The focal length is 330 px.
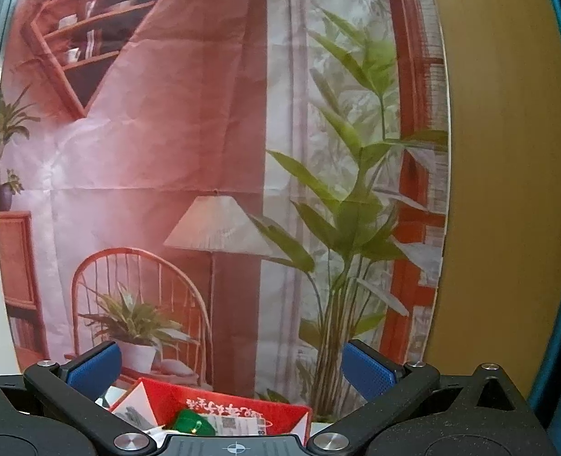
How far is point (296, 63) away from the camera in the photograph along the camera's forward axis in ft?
2.13

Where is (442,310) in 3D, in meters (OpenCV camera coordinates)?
(0.355, 0.167, 0.661)

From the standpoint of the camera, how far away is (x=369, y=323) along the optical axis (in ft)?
2.27

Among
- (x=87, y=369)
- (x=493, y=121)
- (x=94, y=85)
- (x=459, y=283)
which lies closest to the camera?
(x=87, y=369)

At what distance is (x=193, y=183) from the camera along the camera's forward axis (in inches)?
27.65

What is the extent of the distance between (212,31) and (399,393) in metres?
0.77

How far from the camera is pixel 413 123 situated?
63.6cm

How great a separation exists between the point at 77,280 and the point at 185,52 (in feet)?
2.07

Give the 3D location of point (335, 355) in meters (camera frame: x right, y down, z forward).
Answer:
(0.128, 0.280, 0.711)

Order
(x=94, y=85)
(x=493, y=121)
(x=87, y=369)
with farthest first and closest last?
(x=94, y=85), (x=493, y=121), (x=87, y=369)

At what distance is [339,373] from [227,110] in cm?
62.5

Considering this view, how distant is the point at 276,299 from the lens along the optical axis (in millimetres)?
716

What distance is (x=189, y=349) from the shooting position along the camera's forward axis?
756 millimetres

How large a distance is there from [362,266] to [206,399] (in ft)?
1.30

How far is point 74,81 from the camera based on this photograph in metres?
0.70

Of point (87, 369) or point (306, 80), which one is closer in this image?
point (87, 369)

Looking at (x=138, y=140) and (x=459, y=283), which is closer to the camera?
(x=459, y=283)

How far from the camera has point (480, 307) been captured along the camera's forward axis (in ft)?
1.97

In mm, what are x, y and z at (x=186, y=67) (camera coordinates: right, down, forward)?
(-195, -360, 670)

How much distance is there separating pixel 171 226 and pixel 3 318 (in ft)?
2.88

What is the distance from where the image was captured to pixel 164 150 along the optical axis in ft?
2.30

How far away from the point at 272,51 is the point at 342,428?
0.72m

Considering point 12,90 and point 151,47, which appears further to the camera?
point 12,90
